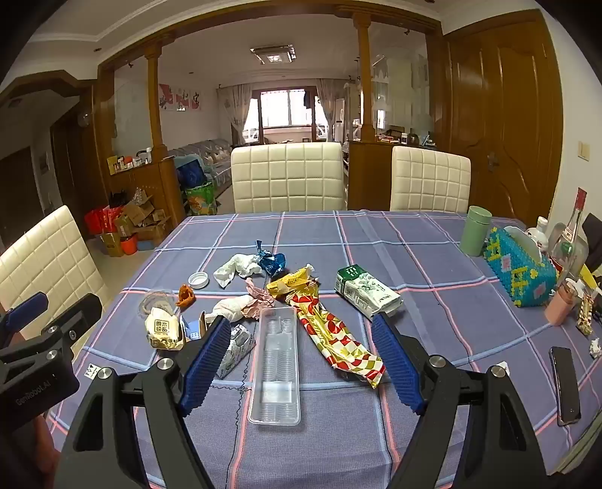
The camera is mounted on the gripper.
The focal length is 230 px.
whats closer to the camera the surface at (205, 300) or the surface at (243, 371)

the surface at (243, 371)

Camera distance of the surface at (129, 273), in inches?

68.1 inches

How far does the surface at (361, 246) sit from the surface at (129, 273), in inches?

83.9 inches

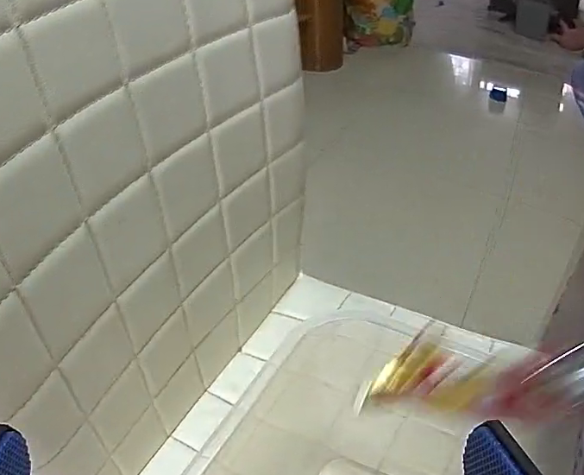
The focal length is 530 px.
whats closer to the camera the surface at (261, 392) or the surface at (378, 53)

the surface at (261, 392)

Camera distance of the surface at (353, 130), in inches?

71.9 inches

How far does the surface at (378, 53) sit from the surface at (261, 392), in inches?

92.7 inches

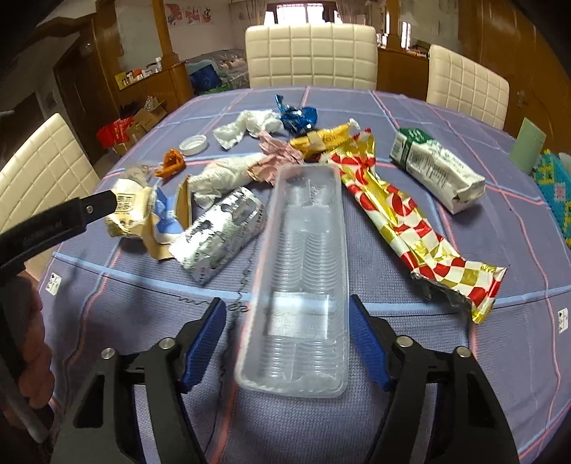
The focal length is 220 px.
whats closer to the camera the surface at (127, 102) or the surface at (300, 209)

the surface at (300, 209)

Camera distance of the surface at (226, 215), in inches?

5.9 inches

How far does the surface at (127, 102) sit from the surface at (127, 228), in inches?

105.7 inches

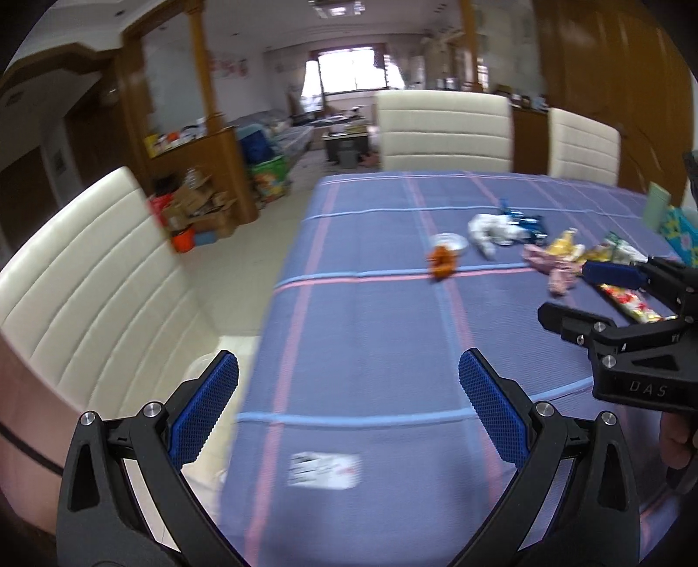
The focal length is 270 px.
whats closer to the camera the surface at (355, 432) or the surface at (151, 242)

the surface at (355, 432)

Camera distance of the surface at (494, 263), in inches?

11.7 inches

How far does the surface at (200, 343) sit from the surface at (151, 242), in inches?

10.6 inches

